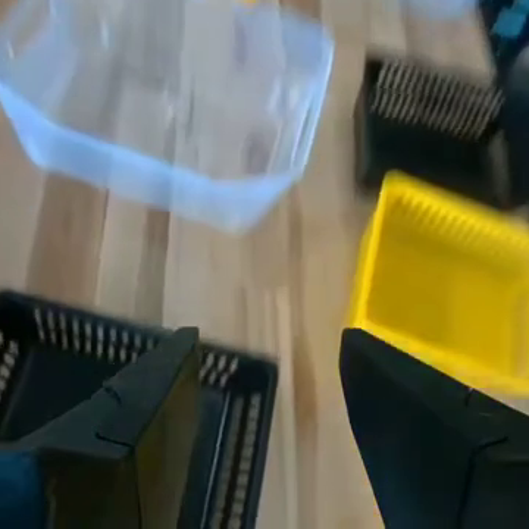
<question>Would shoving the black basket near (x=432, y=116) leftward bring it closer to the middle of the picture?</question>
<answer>Yes</answer>
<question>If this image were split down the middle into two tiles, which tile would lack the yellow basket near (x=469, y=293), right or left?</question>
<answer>Left</answer>
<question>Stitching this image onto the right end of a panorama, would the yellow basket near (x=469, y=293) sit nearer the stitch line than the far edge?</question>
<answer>No</answer>
